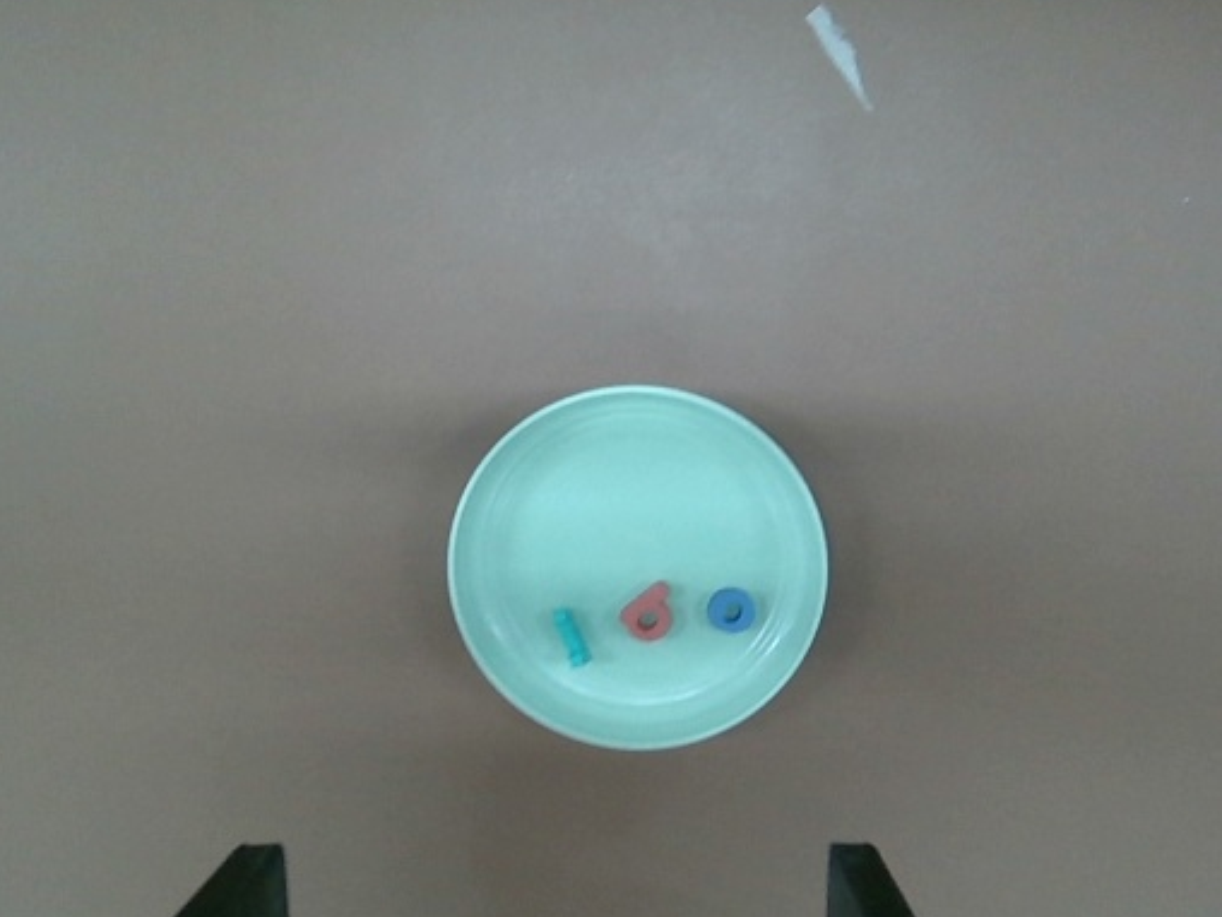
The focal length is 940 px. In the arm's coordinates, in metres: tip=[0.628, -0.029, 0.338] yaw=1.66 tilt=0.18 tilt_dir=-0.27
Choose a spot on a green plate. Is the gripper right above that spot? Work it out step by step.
Green plate: at (624, 489)
Where the gripper would land: (640, 463)
Offset right in the image ≈ -0.008 m
Offset up in the image ≈ -0.014 m
Image right, in the arm's axes = (cos(yaw), sin(yaw)) = (cos(1.66), sin(1.66)) = (-0.089, 0.996)
Image up, in the arm's axes = (-sin(yaw), cos(yaw)) = (-0.996, -0.089)
Move = offset right × image right + offset up × image up = -0.008 × (-0.089, 0.996) + (-0.014) × (-0.996, -0.089) = (0.015, -0.007) m
New position = tip + move = (0.628, -0.029) + (0.015, -0.007) = (0.643, -0.036) m
Distance to move = √(0.015² + (-0.007)²) = 0.017 m
Lined up (within 0.02 m)? 0.017 < 0.02, so yes
